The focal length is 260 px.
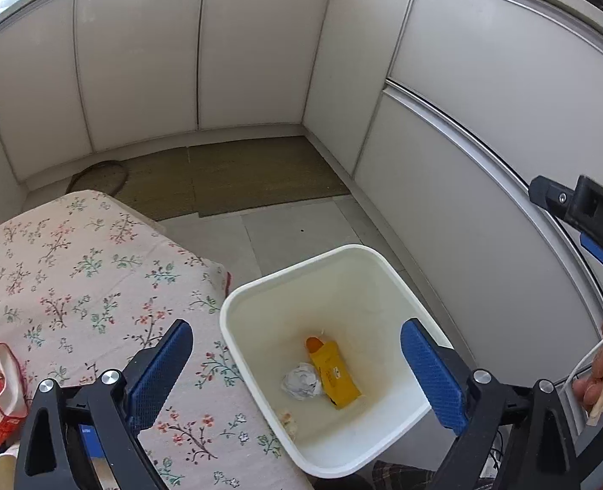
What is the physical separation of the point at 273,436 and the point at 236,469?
0.158 feet

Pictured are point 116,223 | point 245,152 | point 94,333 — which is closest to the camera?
point 94,333

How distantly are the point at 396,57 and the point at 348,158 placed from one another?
34.9cm

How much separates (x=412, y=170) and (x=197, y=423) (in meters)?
0.59

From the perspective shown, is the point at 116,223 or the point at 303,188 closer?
the point at 116,223

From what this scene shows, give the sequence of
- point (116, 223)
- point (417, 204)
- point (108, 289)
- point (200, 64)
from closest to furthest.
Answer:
point (108, 289)
point (116, 223)
point (417, 204)
point (200, 64)

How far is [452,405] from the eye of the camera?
6.0 centimetres

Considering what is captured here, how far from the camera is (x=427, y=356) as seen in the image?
8.3 cm

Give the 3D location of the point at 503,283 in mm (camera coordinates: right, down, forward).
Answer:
(365, 67, 369)

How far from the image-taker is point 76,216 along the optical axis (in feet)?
0.96

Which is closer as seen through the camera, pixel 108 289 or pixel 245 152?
pixel 108 289

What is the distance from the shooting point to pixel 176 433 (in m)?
0.17

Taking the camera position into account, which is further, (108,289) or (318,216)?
(318,216)

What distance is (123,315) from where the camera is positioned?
229mm

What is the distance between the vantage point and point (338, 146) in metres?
0.79

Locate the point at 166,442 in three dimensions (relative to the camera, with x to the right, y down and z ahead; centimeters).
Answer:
(-12.0, 17.4, 16.1)

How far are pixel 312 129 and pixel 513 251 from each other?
0.79m

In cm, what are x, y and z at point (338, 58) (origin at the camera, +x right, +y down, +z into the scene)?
(11.4, -57.5, 65.6)

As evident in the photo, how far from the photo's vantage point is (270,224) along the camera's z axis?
0.71m

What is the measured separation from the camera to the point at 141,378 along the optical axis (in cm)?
6.4

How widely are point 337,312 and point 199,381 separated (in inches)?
10.71

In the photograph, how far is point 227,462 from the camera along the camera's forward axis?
162 millimetres

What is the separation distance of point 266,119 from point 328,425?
3.173 ft
